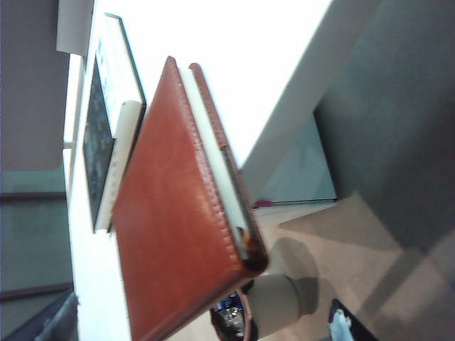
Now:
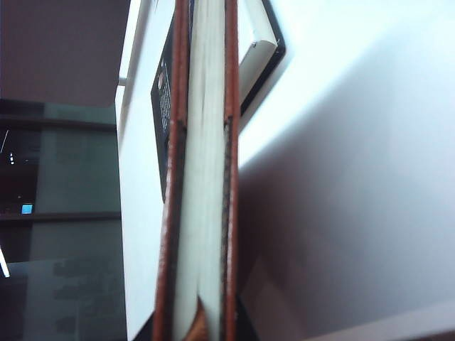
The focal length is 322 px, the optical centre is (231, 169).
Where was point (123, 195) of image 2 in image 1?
[74, 249]
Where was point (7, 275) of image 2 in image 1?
out of view
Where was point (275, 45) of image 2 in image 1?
[140, 103]
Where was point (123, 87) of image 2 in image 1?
[69, 150]
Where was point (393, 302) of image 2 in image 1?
hidden
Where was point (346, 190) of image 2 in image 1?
hidden
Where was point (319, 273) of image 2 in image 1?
hidden
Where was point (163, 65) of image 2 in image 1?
[87, 124]
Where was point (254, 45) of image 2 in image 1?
[124, 104]
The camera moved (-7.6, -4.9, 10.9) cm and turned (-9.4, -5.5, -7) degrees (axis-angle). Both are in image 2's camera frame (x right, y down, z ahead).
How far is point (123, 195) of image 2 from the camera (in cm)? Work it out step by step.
Match in image 1: (74, 249)
Lens distortion: small
Corrected for the turn = (74, 249) rotated by (9.4, 5.5, 7) degrees = (109, 176)
Shift in y = 176 - 195 = -19 px
Pixels from centre = 176 - 169 = 7 px
Depth = (focal length × move down - pixels from centre × move ahead) / shift = (322 × (-4.9) - 7 × 10.9) / (-19) = (-1577.8 - 76.3) / (-19) = -1654.1 / (-19) = 87.1 cm
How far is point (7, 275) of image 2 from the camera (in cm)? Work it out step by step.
Match in image 1: out of view, so can't triangulate
Depth ≈ 256.1 cm
